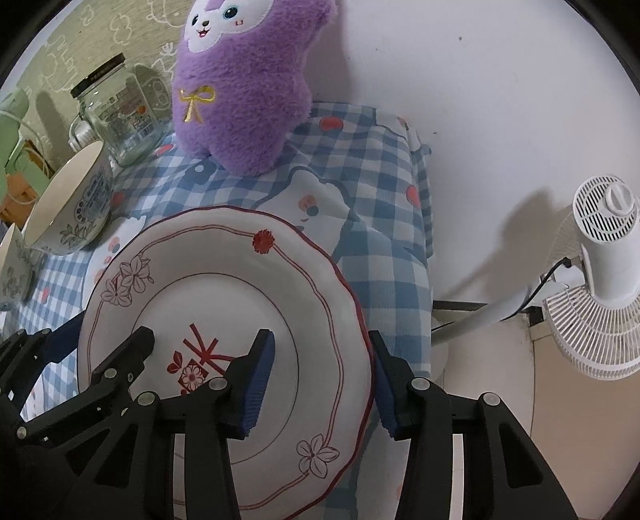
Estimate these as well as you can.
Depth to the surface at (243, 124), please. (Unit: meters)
roughly 0.142m
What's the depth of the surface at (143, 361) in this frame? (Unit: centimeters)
roughly 11.1cm
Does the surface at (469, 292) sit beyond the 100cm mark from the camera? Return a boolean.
false
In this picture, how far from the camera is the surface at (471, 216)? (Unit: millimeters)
roughly 370mm
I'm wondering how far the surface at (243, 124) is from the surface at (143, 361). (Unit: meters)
roughly 0.165m
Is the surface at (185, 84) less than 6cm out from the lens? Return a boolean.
false
